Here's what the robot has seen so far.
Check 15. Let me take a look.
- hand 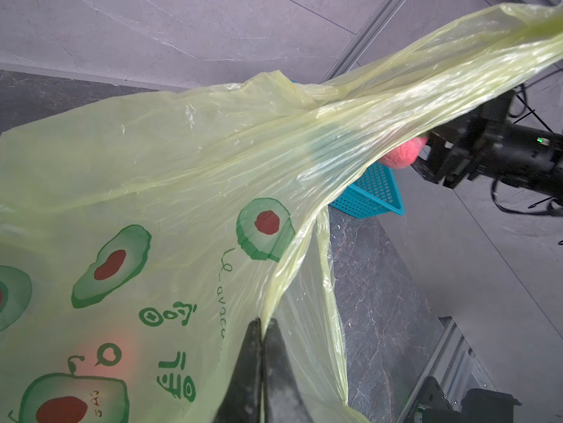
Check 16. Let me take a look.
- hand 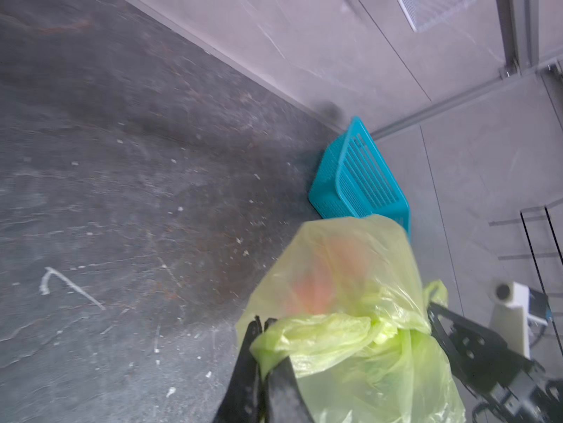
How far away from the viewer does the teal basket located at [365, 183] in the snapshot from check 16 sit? 74.7cm.
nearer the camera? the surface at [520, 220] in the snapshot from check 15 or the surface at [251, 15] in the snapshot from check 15 The surface at [251, 15] in the snapshot from check 15.
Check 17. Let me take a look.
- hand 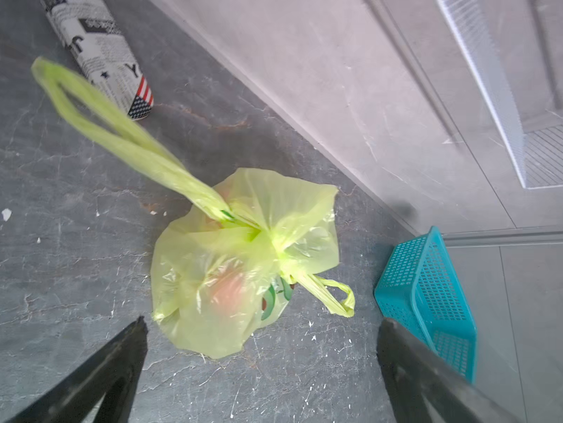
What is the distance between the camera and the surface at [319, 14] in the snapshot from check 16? 43.8cm.
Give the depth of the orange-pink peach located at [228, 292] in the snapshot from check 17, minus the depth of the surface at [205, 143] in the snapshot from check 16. -16.9cm.
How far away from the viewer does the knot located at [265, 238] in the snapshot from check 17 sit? 24.5cm.
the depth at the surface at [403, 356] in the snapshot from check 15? 52.4cm.
